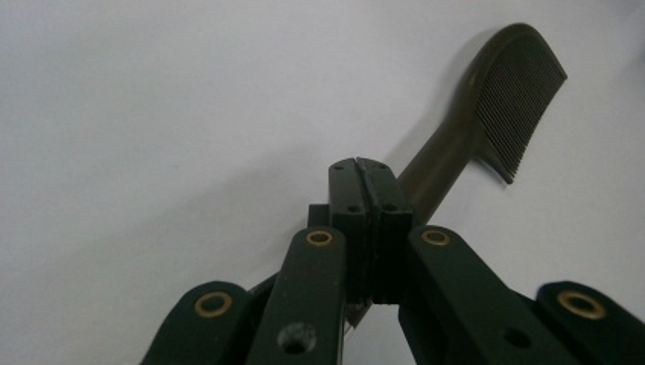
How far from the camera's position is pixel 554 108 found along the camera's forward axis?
192 millimetres

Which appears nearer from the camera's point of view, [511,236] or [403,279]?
[403,279]

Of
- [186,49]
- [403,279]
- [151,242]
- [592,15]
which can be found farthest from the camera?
[592,15]

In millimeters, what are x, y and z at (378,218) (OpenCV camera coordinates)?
(13, 8, 76)

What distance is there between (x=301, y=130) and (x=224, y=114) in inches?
1.19

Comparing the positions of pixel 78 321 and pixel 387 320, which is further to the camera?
pixel 387 320

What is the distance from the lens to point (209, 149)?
11.7cm

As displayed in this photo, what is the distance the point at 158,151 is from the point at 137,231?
0.03m

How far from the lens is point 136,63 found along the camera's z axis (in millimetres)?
119

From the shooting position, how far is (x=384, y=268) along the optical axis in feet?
0.26

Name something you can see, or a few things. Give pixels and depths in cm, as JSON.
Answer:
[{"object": "comb", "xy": [516, 98], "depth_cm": 17.7}]

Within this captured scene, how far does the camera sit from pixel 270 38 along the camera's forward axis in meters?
0.14

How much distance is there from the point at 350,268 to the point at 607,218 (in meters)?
0.18

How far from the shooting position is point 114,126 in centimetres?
10.9

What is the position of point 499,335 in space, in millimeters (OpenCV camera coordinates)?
(26, 22, 48)

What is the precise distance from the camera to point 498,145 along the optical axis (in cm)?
15.9

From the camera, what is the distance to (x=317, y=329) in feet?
0.16

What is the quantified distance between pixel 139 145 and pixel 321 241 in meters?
0.07
